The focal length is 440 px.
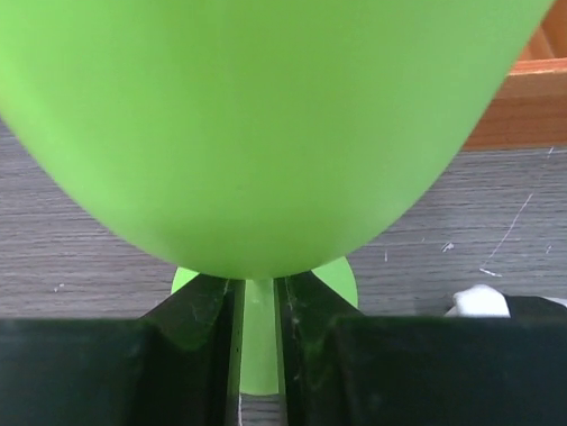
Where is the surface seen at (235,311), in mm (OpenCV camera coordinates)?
(-12, 23, 106)

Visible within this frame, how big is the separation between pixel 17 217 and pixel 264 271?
0.18 m

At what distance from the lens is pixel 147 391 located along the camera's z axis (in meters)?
0.04

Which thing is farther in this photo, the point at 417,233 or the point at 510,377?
the point at 417,233

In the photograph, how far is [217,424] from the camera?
0.08m

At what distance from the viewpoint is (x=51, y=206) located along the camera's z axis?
0.707ft

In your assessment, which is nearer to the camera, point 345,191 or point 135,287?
point 345,191

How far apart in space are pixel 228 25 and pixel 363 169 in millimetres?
31

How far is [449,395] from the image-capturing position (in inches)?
1.24

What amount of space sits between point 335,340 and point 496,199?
7.08 inches

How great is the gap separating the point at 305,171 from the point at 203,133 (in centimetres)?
1.6

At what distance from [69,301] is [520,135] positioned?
8.39 inches

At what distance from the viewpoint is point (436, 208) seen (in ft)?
0.64

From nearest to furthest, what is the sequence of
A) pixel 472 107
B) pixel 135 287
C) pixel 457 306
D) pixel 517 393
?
pixel 517 393 < pixel 472 107 < pixel 457 306 < pixel 135 287

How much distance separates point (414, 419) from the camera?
0.03 m

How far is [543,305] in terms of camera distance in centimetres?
14.7

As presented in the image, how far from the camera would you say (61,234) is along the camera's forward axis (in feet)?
0.68

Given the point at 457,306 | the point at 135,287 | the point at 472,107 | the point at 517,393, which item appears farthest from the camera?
the point at 135,287

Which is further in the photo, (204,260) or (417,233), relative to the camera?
(417,233)

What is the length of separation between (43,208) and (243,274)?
0.544ft

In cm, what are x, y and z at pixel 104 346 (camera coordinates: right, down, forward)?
(-1.4, 1.0, 3.4)

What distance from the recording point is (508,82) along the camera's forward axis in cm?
17.1

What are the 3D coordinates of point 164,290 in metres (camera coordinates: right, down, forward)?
(-0.051, 0.033, 0.188)
